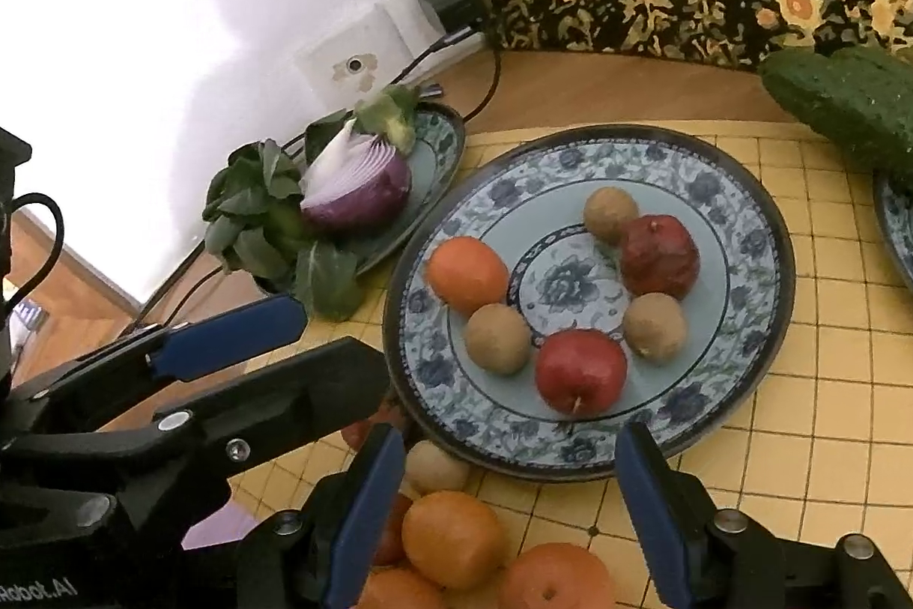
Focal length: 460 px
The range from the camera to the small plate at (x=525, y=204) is 0.234 metres.
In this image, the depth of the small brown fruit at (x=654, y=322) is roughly 0.152 metres.
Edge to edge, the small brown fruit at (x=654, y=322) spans 0.022 metres.
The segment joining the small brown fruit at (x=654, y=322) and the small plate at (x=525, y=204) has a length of 0.110 metres.
